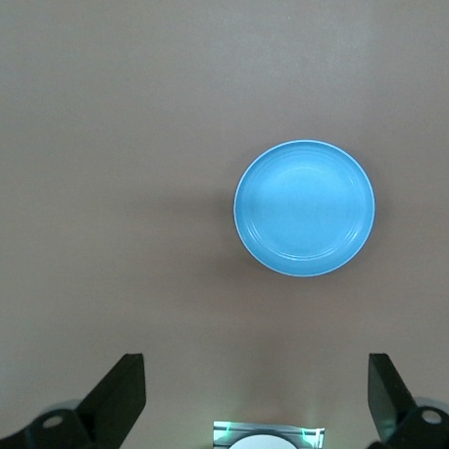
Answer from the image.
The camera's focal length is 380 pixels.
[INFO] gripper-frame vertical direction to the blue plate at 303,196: up
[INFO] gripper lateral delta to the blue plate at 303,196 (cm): right by 4.1
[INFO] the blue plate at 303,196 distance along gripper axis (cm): 38.7
